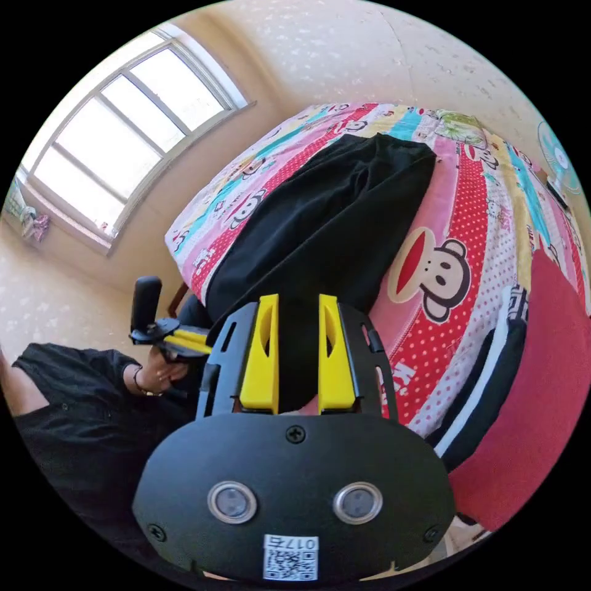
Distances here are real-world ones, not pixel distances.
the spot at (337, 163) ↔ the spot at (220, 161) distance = 1361 mm.
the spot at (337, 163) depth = 454 mm.
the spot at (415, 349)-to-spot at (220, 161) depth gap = 927 mm.
